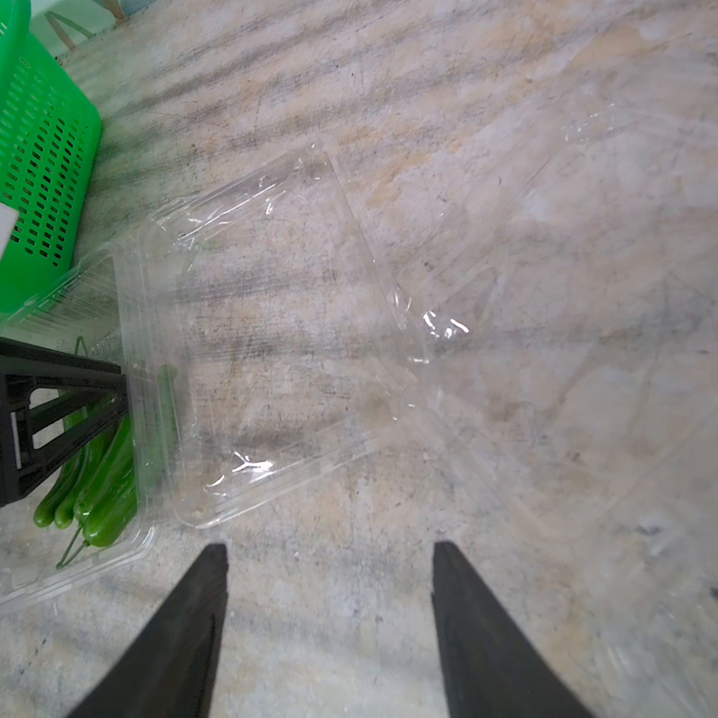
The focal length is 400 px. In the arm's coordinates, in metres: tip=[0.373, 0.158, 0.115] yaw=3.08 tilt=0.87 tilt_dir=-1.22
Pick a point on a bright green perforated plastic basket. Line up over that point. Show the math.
Bright green perforated plastic basket: at (8, 91)
Going straight down, the gripper lands at: (427, 531)
Offset right in the picture: about -0.256 m
Offset up in the picture: about 0.267 m
Picture right, in the arm's axes = (cos(yaw), sin(yaw)) = (cos(3.08), sin(3.08)) = (-0.998, 0.062)
Picture up, in the arm's axes = (-sin(yaw), cos(yaw)) = (-0.062, -0.998)
Move = offset right * picture right + offset up * picture up = -0.256 * (-0.998, 0.062) + 0.267 * (-0.062, -0.998) = (0.239, -0.282) m
New position = tip + move = (0.373, 0.158) + (0.239, -0.282) = (0.612, -0.124) m
Length of the move = sqrt(0.239^2 + (-0.282)^2) = 0.370 m
Lined up before the move (within 0.02 m)? 0.370 >= 0.02, so no
